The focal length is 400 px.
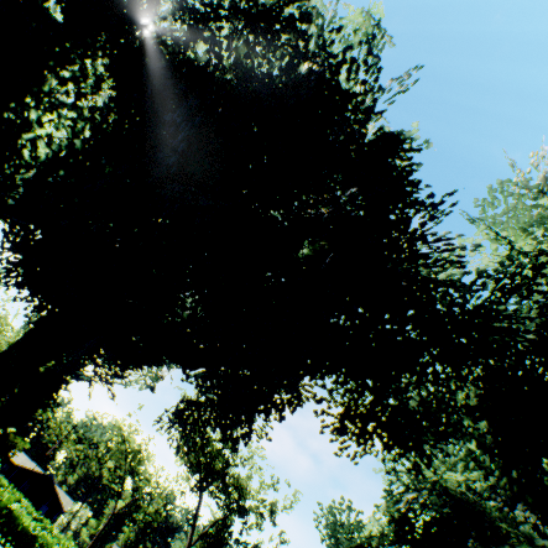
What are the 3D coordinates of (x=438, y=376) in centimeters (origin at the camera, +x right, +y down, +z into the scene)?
(687, 437, 1796)

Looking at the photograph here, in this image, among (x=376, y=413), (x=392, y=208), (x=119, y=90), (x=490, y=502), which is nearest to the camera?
(x=119, y=90)

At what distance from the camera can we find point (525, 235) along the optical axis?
64.1 feet

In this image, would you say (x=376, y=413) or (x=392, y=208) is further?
(x=392, y=208)

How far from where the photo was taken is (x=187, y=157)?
52.8 feet

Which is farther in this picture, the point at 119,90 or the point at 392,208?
the point at 392,208

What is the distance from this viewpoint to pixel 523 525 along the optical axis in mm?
22739

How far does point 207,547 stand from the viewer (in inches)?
1918

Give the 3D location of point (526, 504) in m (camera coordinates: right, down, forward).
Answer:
(14.12, 13.08, 24.60)

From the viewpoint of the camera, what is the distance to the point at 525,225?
19.1 meters

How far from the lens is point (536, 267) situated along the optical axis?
2000 centimetres

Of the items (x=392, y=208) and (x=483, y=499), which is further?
(x=483, y=499)

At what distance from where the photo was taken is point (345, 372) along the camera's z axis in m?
19.9

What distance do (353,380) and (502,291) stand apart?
805 centimetres

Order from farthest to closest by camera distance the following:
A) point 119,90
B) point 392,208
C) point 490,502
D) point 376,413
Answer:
1. point 490,502
2. point 392,208
3. point 376,413
4. point 119,90

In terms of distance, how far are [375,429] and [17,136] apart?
740 inches

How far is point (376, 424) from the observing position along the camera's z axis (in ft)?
57.9

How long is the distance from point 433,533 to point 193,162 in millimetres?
26952

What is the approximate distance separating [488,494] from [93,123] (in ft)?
104

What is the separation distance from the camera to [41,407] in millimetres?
42076

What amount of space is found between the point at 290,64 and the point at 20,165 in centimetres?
1072

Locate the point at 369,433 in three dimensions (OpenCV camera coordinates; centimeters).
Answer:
(412, 714, 1848)

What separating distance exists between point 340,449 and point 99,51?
19488mm
